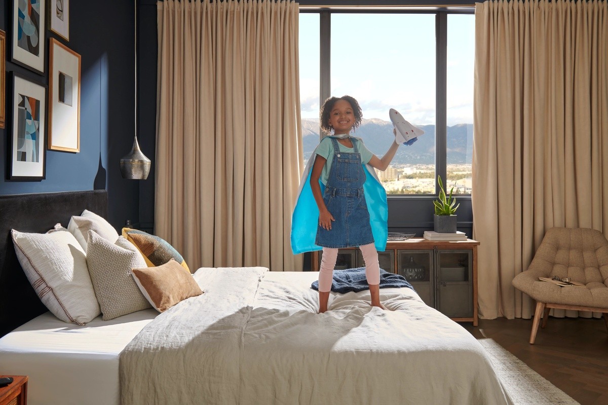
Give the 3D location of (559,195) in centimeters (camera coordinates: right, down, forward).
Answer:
(210, -6, 398)

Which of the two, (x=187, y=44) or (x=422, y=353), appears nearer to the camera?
(x=422, y=353)

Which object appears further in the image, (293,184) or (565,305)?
(293,184)

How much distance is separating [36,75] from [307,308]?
1772 mm

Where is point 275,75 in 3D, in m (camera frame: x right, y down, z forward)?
(-0.24, -1.04, 3.99)

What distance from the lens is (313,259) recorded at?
12.8ft

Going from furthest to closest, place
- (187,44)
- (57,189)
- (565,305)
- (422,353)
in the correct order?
(187,44) → (565,305) → (57,189) → (422,353)

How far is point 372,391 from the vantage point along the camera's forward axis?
162cm

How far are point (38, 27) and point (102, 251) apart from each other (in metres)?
1.19

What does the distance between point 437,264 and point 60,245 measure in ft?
8.90

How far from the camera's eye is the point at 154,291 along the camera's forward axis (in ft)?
7.09

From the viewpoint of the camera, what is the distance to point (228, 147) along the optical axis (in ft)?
13.1

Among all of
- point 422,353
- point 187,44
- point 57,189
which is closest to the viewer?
point 422,353

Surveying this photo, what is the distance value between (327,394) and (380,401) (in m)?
0.18

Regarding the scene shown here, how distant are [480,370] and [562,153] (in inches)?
116

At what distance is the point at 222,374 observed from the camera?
1.65m

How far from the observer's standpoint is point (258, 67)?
3986 millimetres

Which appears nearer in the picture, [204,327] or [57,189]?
[204,327]

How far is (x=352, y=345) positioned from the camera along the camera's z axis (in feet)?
5.61

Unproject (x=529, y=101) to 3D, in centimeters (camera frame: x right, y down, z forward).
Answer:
(185, -83, 399)

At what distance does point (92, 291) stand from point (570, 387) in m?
2.48

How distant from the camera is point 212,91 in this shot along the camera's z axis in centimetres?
398

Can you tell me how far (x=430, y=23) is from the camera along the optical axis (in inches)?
169
